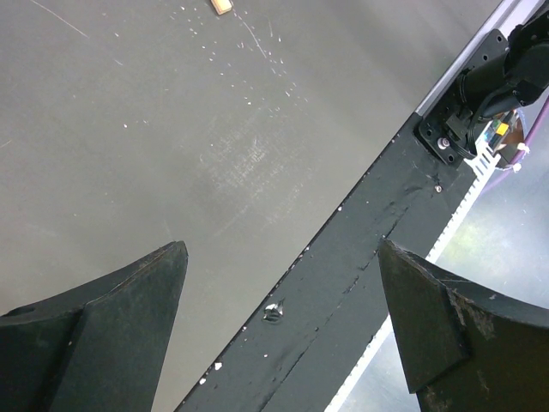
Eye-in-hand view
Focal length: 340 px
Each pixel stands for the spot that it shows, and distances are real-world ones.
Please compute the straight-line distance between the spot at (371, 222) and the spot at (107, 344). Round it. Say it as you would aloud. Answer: thirty centimetres
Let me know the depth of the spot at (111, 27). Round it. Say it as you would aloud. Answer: twenty-eight centimetres
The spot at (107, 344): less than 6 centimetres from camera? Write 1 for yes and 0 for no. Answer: 0
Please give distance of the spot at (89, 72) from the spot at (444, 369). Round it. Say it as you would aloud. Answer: thirty-one centimetres
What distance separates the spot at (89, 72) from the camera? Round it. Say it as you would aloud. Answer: twenty-seven centimetres
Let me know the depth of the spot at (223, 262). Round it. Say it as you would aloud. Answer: thirty centimetres
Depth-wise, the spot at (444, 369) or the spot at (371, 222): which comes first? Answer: the spot at (444, 369)
